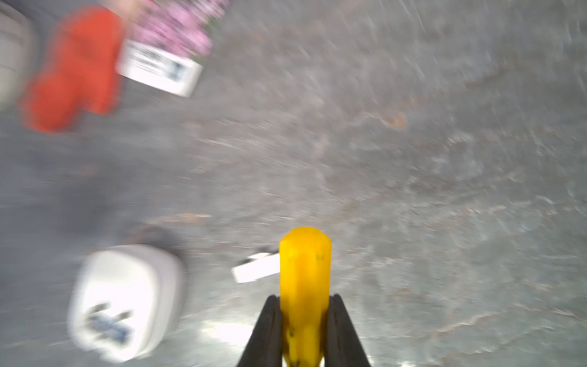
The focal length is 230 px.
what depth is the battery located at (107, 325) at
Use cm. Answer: It's 23.7 cm away.
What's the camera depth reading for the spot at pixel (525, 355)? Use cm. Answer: About 18.3 cm.
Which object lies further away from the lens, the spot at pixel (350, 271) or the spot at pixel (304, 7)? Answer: The spot at pixel (304, 7) is further.
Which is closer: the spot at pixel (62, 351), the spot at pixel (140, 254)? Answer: The closer one is the spot at pixel (140, 254).
